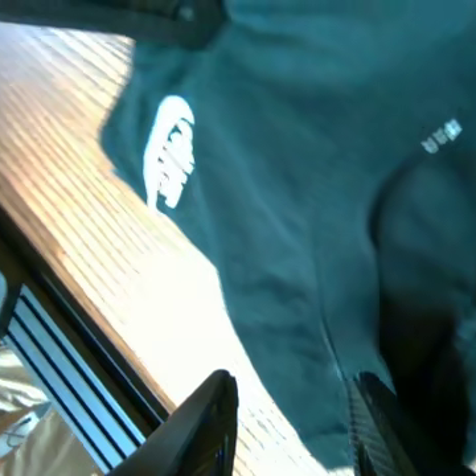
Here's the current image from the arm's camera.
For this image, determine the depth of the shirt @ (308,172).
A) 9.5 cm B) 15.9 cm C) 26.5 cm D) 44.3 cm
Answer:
B
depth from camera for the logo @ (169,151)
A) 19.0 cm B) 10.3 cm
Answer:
A
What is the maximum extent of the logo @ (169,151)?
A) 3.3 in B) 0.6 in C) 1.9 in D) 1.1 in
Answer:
C
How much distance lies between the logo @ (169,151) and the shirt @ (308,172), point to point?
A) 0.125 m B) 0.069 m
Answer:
B
